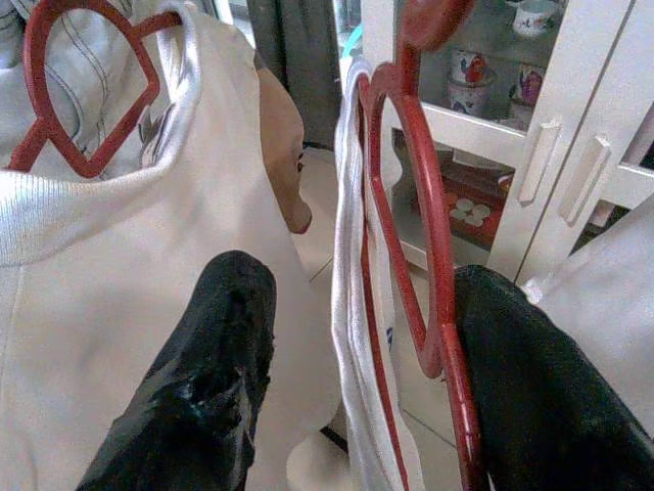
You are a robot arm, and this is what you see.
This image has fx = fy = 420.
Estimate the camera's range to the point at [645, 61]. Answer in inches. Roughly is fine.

~18 inches.

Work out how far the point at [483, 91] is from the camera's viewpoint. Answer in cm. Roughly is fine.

~75 centimeters.

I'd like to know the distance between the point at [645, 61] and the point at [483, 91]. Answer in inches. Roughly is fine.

~12 inches.

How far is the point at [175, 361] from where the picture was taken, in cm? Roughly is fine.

~6 centimeters.

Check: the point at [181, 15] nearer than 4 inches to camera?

No.

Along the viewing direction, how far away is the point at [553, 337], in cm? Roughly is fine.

~7 centimeters.

